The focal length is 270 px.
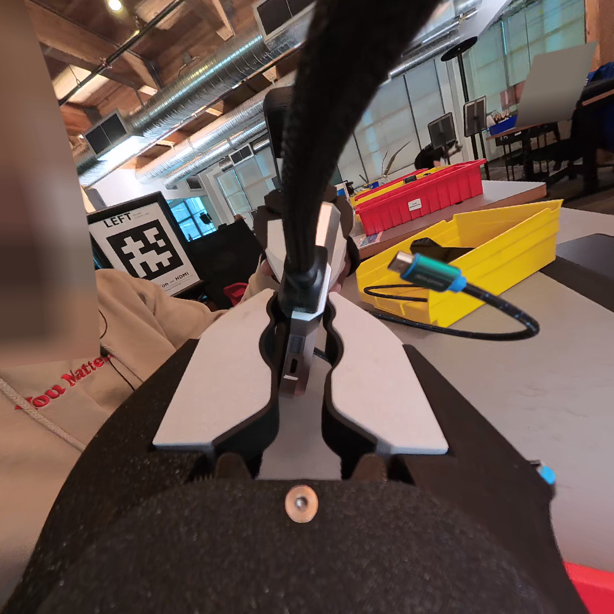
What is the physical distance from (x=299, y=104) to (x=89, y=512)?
0.082 meters

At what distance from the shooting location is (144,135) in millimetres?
3752

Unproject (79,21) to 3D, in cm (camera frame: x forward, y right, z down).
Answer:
(277.5, -228.7, -285.5)

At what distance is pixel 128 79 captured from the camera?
11.012ft

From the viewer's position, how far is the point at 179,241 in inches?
34.18

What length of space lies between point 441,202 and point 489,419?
0.851m

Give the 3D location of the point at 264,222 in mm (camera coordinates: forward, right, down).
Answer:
(256, -40, -78)

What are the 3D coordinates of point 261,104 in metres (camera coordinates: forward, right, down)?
(4.956, -0.810, -3.602)

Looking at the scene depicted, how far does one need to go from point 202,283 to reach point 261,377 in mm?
916

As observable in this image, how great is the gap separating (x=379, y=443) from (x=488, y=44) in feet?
25.034

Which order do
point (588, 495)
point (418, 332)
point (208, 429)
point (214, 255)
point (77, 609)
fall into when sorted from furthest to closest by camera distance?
point (214, 255) → point (418, 332) → point (588, 495) → point (208, 429) → point (77, 609)

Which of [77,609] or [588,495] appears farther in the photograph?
[588,495]

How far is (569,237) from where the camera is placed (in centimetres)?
54.6

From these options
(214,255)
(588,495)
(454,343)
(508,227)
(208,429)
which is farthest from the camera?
(214,255)

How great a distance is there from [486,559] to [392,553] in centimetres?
1.5

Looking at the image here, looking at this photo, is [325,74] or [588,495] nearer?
[325,74]

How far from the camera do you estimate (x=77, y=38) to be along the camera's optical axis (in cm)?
274.7

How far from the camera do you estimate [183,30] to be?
3.337 metres

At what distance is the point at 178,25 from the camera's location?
325.2cm

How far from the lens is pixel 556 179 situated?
122.27 inches

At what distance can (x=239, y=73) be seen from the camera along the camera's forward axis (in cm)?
333.6

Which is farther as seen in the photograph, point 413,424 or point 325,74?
point 413,424

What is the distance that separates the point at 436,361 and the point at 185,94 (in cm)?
429.6
